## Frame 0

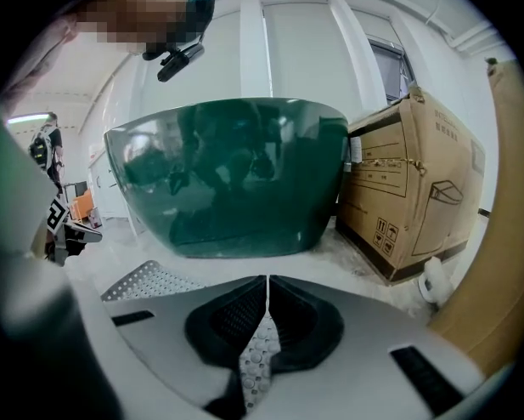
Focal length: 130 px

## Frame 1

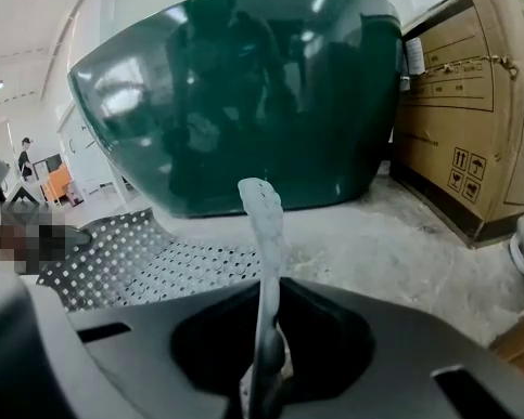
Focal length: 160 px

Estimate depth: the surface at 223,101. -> approx. 11.2 inches
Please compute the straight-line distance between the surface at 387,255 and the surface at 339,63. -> approx. 15.0 inches
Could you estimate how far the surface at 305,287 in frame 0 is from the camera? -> approx. 3.0 inches
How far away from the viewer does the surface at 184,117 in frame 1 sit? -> approx. 12.2 inches
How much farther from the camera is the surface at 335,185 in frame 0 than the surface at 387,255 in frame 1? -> 5.8 inches
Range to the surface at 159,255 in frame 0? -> approx. 21.2 inches
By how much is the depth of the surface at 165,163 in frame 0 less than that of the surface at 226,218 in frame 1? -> 6.4 inches
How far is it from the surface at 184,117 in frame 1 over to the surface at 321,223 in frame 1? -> approx. 15.7 inches
